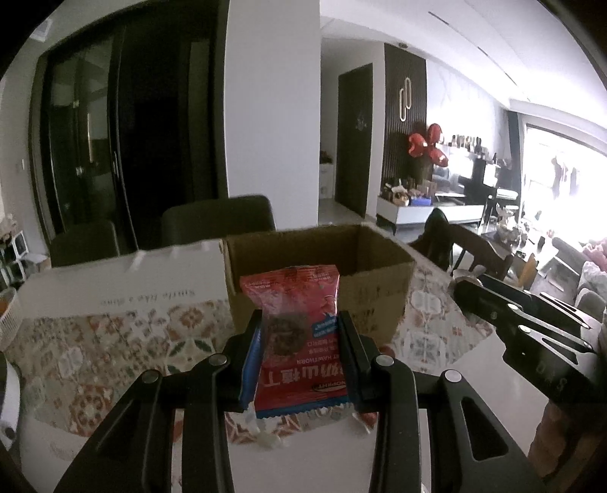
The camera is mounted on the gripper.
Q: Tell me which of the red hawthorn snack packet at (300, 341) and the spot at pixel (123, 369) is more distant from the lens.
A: The spot at pixel (123, 369)
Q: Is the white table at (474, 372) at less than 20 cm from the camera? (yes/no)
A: No
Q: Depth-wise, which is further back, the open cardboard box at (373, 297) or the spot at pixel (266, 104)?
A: The spot at pixel (266, 104)
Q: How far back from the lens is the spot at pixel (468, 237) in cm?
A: 60.4 cm
